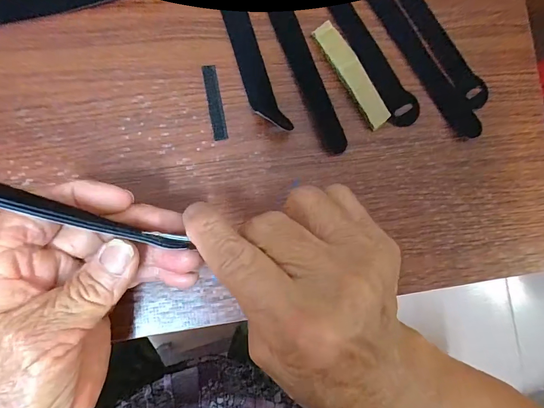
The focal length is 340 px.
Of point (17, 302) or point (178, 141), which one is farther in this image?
point (178, 141)

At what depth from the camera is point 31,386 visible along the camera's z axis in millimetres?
133

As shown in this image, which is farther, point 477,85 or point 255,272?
point 477,85

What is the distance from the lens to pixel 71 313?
0.15 metres

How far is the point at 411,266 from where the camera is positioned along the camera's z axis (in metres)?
0.25

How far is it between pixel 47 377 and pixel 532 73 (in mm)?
387

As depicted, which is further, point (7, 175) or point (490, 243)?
point (490, 243)

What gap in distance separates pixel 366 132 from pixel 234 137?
0.321 ft

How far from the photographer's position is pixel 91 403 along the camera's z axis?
0.17 meters

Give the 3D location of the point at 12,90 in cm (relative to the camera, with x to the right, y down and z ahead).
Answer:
(-17.1, -7.5, 22.1)

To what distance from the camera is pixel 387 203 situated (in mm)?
251

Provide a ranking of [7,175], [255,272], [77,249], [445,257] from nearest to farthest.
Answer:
[255,272], [77,249], [7,175], [445,257]

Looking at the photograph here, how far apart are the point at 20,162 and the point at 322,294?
215 mm

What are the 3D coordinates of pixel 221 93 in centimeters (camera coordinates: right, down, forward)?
(-3.6, -8.0, 24.1)

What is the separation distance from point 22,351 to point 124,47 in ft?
0.66

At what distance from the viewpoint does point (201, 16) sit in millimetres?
243

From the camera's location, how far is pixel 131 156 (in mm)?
230

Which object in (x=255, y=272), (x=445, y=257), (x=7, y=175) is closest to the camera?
(x=255, y=272)

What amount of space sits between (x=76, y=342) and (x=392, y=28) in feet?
0.97

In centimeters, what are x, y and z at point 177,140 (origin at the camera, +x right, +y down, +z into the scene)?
(-6.6, -4.4, 23.5)

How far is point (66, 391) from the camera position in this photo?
0.474ft

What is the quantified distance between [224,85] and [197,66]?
2.3cm

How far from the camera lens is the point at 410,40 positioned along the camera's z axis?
266 millimetres
